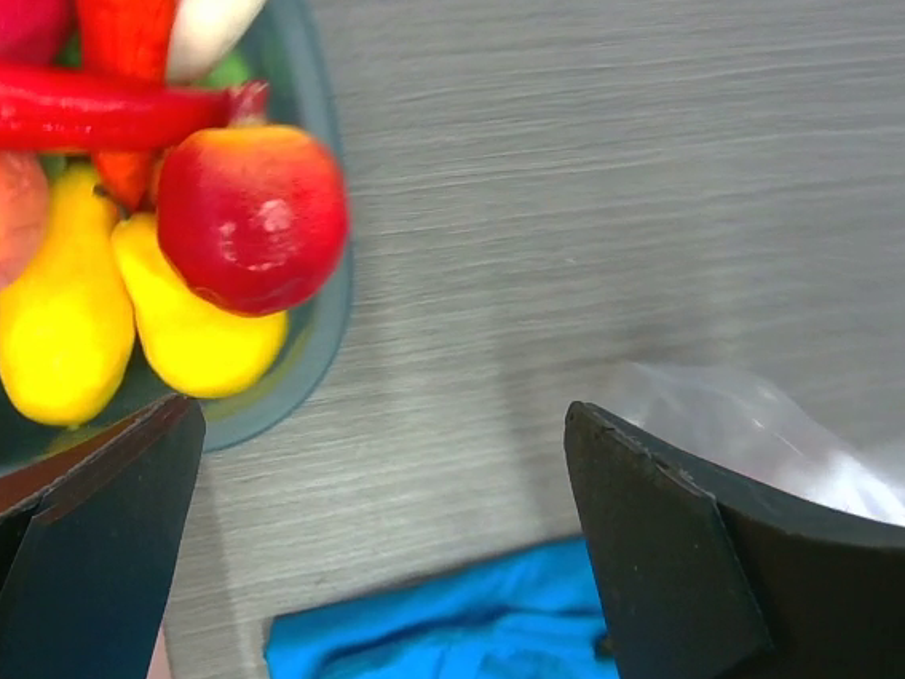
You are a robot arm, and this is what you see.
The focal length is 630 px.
Prompt: Looking at the red fruit at (254,222), how wide is it?
Response: 7.0 cm

Prompt: Along the viewing direction, how far away is the red fruit at (254,222)?
Response: 21.6 cm

